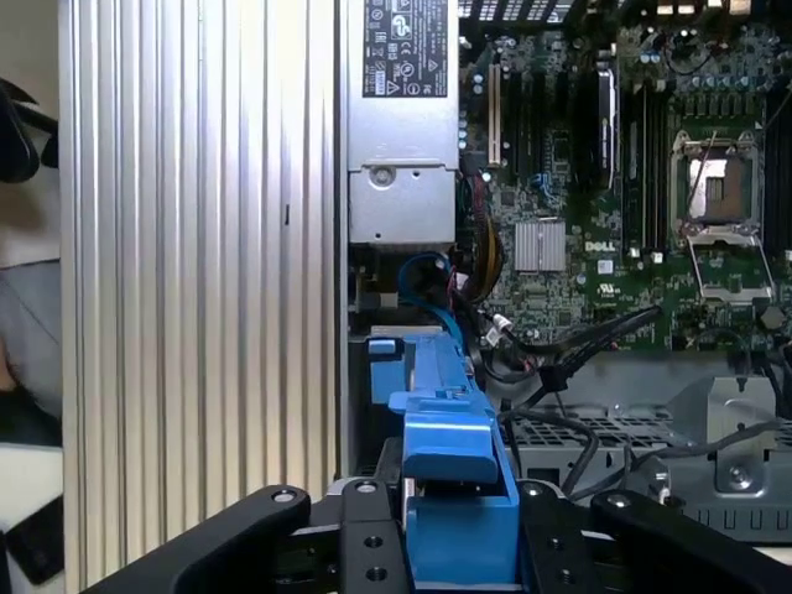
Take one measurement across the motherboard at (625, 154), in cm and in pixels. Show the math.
Real size ≈ 27.6 cm
Endpoints: (625, 26), (625, 348)
Size in pixels = 348 - 26 = 322 px
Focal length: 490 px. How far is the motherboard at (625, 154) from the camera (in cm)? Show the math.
Depth = focal length × real size / size in pixels = 490 × 27.6 / 322 = 42.0 cm
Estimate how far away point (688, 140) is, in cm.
42.2
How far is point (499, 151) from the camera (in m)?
0.415
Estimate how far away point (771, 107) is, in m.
0.419
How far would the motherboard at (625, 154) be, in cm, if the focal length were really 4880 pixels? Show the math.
Depth = focal length × real size / size in pixels = 4880 × 27.6 / 322 = 418.3 cm
